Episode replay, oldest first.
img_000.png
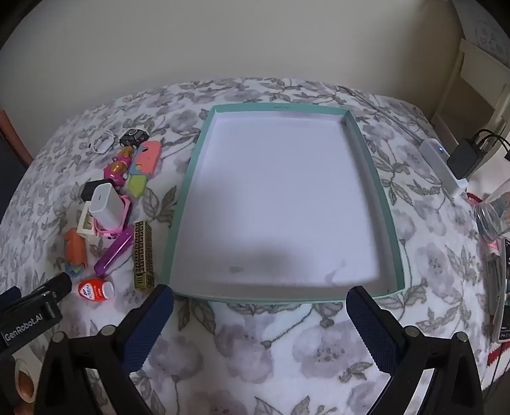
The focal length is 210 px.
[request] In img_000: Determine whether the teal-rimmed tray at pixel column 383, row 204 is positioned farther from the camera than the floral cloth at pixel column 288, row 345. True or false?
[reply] True.
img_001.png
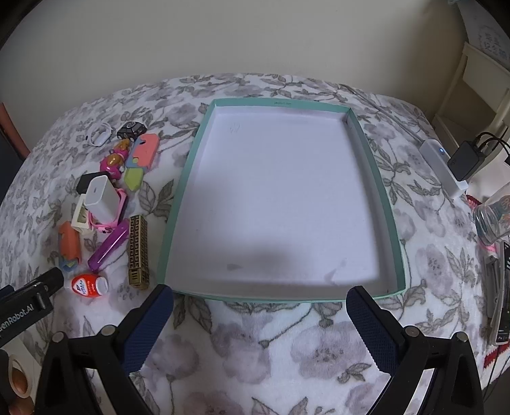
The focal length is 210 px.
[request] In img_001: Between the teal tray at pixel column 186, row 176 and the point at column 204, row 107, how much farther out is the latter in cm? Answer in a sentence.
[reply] Depth difference is 12.1 centimeters.
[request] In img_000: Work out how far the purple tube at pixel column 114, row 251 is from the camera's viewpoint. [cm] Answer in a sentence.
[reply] I'd estimate 21.0 centimeters.
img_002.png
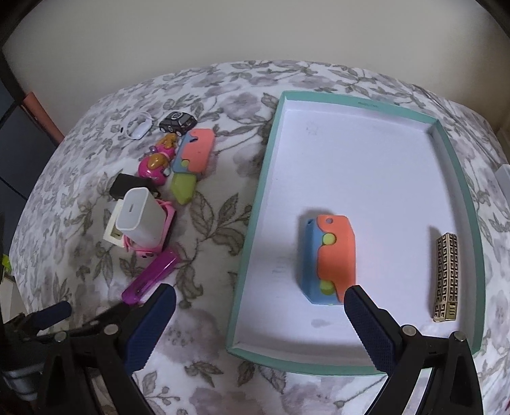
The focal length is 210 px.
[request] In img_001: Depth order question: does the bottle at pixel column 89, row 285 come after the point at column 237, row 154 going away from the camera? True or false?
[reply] False.
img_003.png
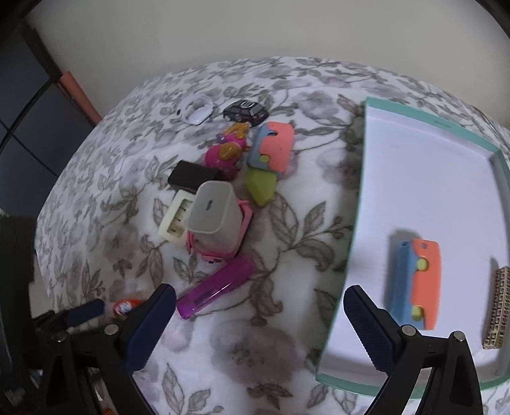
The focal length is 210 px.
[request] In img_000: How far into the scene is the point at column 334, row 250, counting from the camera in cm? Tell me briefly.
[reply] Close to 20.4 centimeters.
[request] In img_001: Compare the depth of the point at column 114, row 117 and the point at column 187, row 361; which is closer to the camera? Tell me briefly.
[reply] Looks like the point at column 187, row 361.
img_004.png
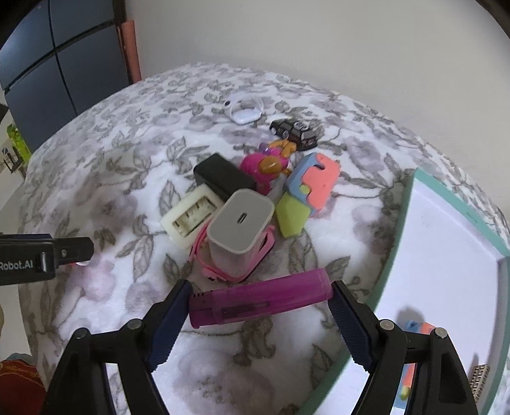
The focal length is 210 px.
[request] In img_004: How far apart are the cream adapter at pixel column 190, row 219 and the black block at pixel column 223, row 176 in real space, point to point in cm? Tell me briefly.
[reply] Best guess: 4.3 centimeters.
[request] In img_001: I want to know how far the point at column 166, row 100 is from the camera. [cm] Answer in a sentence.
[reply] The point at column 166, row 100 sits about 38.9 centimeters away.
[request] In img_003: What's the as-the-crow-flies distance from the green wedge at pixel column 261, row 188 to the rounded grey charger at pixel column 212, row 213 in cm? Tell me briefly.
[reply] ~6.9 centimeters
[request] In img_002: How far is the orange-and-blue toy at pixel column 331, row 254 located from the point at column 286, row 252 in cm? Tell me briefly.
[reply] ~4.1 centimeters
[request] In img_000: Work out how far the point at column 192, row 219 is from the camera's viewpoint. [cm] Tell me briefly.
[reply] Depth: 23.4 centimeters.
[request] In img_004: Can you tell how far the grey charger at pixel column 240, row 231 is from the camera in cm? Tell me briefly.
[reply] About 11.3 centimeters from the camera.
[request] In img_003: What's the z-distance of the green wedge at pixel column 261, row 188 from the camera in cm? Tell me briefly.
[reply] 19.5 centimeters.
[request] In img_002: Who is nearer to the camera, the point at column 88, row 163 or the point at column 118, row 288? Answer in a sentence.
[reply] The point at column 118, row 288 sits closer.
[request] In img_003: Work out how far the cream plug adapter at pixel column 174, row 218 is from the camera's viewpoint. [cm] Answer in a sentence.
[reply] The camera is 18.8 centimeters from the cream plug adapter at pixel column 174, row 218.
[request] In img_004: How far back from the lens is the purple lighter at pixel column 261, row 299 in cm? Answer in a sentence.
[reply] It's 10.1 centimeters away.
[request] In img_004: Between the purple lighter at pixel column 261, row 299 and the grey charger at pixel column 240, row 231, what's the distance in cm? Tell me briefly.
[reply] Straight line: 3.8 centimeters.
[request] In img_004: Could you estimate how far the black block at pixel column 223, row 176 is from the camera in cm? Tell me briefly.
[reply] 16.8 centimeters, roughly.
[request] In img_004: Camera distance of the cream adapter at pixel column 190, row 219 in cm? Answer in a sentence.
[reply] The depth is 16.1 centimeters.
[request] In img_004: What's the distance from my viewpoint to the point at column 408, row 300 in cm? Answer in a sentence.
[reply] It's 13.1 centimeters away.
